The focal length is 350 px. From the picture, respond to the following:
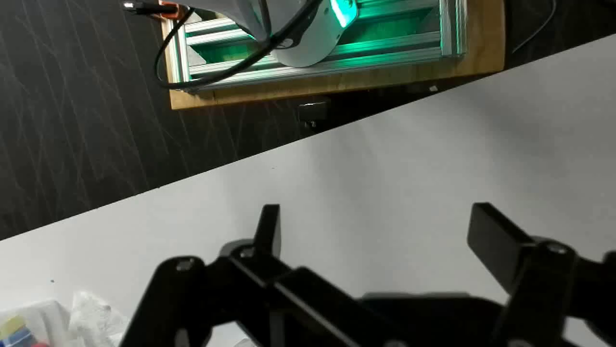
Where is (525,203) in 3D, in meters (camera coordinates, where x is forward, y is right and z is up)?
(0.488, 0.298, -0.039)

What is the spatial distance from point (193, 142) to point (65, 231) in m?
1.168

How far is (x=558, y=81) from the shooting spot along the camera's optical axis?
46.6 centimetres

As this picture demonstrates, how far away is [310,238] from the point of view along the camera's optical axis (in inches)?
22.75

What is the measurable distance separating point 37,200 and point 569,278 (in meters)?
2.759

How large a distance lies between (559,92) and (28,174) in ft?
8.915

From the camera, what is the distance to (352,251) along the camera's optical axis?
56.1 cm

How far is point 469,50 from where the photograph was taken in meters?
0.582

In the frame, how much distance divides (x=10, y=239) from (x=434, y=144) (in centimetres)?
89.6

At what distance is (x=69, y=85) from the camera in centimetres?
204.5

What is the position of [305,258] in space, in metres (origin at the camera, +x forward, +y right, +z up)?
(0.583, -0.008, -0.136)

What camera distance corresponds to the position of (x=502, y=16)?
0.565 metres

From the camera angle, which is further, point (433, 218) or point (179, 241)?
point (179, 241)

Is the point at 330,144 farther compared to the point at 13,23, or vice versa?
the point at 13,23

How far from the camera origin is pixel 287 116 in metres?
1.700

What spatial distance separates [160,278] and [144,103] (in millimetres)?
2047

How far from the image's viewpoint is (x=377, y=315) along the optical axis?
0.079 meters

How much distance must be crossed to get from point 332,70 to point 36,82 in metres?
2.270

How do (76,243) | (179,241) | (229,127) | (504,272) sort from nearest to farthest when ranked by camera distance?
(504,272) → (179,241) → (76,243) → (229,127)

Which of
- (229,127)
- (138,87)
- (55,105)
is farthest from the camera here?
(55,105)

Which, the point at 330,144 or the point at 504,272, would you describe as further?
the point at 330,144

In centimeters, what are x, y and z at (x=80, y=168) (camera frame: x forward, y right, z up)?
(208.2, -135.5, 4.2)

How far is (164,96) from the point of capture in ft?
6.156
